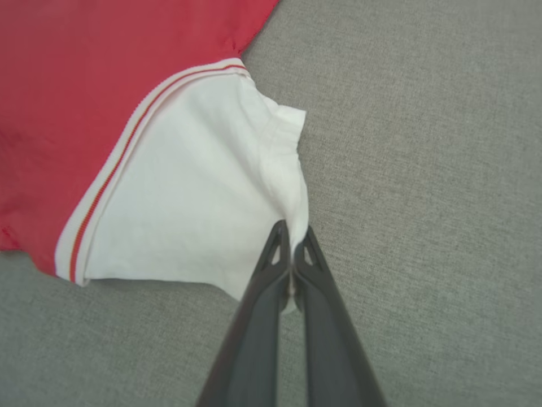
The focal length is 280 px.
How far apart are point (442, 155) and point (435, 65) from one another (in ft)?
0.25

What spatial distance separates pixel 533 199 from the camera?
6.04 inches

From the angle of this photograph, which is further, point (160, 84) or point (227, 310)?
point (160, 84)

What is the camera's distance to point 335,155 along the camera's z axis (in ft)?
0.56

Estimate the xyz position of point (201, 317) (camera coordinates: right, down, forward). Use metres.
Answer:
(-0.037, 0.060, 0.149)

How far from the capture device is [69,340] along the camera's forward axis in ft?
0.50

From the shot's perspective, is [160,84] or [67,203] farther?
[160,84]

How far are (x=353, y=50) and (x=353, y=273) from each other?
159mm

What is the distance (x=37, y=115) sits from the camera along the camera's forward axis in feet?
0.60

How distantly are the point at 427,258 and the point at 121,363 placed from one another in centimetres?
17.1

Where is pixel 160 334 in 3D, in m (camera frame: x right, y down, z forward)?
(-0.058, 0.069, 0.148)

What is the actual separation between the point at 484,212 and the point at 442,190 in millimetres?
26

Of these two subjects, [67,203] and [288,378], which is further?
[67,203]

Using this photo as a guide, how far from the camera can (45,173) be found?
169mm

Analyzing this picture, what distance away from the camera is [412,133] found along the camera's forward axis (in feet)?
0.56

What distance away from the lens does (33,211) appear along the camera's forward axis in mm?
162

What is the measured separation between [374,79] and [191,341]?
199mm

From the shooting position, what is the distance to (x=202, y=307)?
150 millimetres

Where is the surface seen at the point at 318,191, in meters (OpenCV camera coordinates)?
(0.028, -0.007, 0.163)

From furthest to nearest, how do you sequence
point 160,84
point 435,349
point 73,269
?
point 160,84
point 73,269
point 435,349

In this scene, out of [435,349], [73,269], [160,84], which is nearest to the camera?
[435,349]

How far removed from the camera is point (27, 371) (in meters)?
0.15

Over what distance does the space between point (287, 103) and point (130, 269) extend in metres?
0.14
